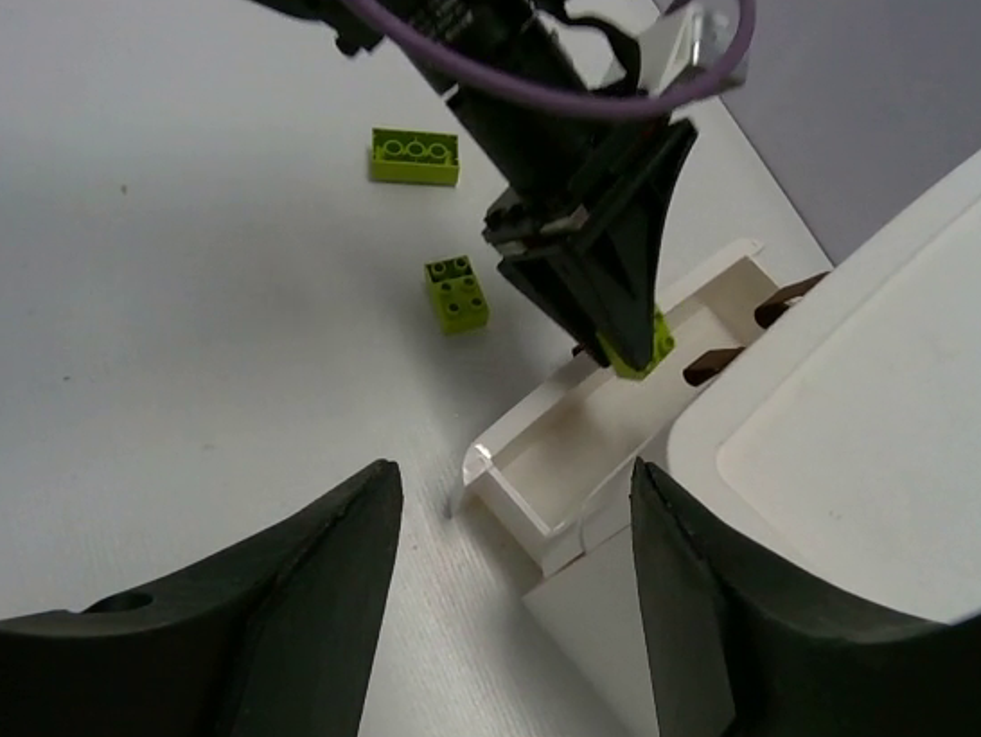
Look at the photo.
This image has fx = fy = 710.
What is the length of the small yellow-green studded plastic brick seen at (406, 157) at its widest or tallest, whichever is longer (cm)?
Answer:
Roughly 6.6 centimetres.
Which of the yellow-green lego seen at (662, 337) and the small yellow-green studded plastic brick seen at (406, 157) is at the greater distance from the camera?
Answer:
The small yellow-green studded plastic brick.
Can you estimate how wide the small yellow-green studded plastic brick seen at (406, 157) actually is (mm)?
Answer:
Roughly 39 millimetres.
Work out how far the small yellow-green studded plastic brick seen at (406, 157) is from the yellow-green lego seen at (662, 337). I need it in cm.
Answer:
Roughly 26.0 centimetres.
